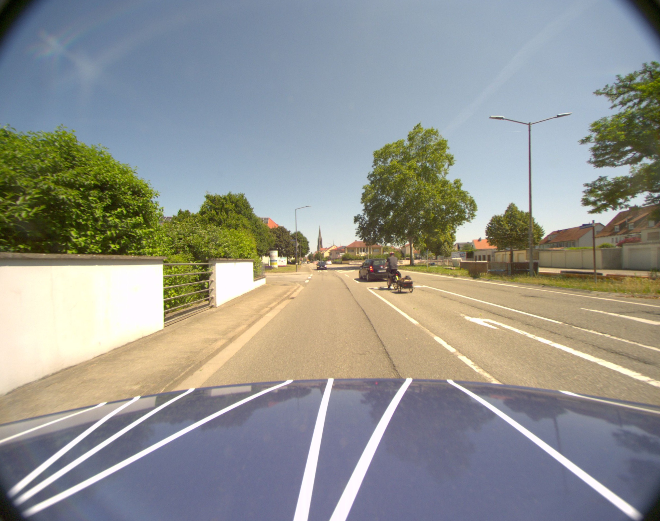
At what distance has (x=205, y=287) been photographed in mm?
7175

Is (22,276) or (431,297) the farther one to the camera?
(431,297)

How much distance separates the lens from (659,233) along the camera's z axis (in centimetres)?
3661

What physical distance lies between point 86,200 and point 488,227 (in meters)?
37.9

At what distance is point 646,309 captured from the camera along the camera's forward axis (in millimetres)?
6634

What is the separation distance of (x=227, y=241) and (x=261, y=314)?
3.30 metres

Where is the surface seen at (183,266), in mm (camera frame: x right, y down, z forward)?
(-4293, 112, 6714)

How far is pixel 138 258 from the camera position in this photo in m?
4.59

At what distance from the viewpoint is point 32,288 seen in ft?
9.23

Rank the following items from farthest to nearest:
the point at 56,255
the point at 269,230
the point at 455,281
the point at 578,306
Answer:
1. the point at 269,230
2. the point at 455,281
3. the point at 578,306
4. the point at 56,255

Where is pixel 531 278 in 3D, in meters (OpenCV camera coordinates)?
(11.36, 0.85, 13.19)

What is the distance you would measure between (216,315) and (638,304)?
43.4 feet

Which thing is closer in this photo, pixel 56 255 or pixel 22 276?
pixel 22 276

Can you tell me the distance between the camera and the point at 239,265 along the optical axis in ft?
31.5

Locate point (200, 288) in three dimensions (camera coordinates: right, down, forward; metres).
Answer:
(-4.07, 0.78, 7.18)

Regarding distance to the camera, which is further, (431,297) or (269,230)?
(269,230)

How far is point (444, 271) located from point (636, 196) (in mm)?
12566

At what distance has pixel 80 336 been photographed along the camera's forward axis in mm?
3341

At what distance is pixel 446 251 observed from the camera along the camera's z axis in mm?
59378

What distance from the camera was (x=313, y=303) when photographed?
29.7 ft

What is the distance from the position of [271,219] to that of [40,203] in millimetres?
76181

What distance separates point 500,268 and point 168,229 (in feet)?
61.6

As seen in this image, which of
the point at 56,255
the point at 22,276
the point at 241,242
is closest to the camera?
the point at 22,276
